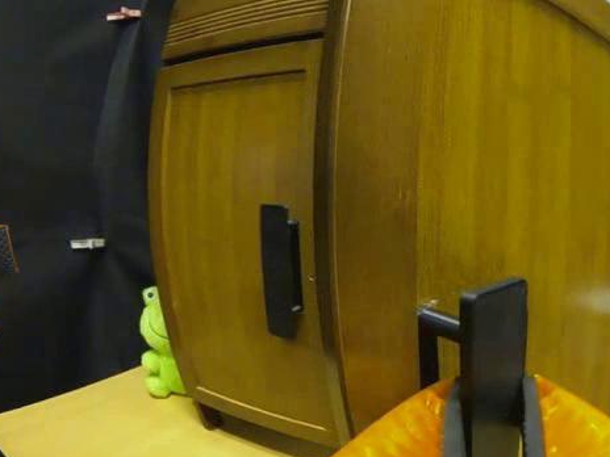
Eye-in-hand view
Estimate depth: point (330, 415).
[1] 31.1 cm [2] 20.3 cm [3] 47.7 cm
[3]
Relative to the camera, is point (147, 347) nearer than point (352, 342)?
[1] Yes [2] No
[2]
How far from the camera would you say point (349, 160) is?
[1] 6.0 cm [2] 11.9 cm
[2]
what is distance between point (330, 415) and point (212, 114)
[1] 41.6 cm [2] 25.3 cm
[1]
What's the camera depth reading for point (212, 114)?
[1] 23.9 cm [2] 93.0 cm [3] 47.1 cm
[3]
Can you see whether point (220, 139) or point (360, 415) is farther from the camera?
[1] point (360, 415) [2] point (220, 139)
[2]
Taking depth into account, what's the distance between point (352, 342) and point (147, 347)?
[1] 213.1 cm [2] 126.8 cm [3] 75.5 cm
[3]
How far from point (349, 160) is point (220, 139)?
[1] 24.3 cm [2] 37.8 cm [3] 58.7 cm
[2]
